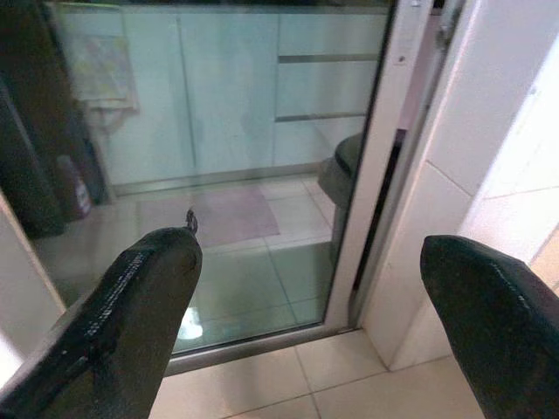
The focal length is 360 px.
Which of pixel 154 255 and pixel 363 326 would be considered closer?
pixel 154 255

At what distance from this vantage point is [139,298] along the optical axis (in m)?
0.07

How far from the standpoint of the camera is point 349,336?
0.95 meters

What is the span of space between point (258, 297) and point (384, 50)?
0.64m

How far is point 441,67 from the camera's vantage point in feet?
1.88

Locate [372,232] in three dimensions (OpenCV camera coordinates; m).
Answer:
(0.212, 0.050, 0.849)

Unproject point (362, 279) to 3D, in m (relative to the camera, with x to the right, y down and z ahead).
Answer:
(0.203, 0.177, 0.924)

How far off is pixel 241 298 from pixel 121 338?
86.5 cm

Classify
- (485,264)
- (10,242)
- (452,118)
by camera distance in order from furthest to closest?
(452,118) > (10,242) > (485,264)

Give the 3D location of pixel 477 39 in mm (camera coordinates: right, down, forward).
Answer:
(283, -254, 512)

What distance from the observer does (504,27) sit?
47.2 cm

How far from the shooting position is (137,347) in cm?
6.5

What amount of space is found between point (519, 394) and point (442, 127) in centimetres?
61.5

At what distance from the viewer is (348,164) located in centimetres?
71.2

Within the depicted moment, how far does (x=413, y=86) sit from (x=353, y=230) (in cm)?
32.3

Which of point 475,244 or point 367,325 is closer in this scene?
point 475,244

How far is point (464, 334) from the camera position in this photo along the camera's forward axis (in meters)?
0.08

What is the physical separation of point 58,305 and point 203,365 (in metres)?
0.41

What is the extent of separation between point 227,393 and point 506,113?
0.80 m

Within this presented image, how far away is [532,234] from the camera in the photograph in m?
0.72

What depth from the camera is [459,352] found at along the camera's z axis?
0.271 ft

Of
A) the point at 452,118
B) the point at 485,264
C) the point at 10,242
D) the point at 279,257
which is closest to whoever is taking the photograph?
the point at 485,264
